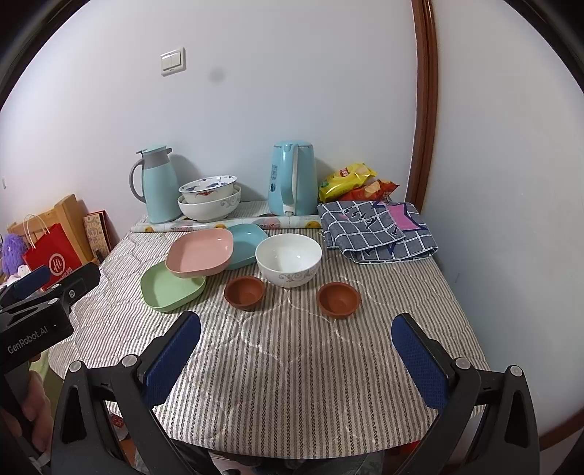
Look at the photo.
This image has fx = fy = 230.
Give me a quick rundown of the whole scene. A table with a striped cloth stands against a pale wall, set with colourful plates, a white bowl and small brown bowls. Along the back are a blue jug, stacked bowls, a light blue kettle-like container, some shiny snack-style packets and a folded checked cloth. Black gripper fingers reach in from the bottom, and part of a black device and a hand show at the left edge.
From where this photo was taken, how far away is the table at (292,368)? 29.2 cm
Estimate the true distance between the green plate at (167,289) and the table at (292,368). 30.2 cm
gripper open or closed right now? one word Open
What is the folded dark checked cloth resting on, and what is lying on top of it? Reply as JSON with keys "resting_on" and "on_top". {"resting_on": "striped tablecloth", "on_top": "pink patch or cloth"}
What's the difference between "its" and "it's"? "Its" shows possession, while "it's" is short for "it is" or "it has".
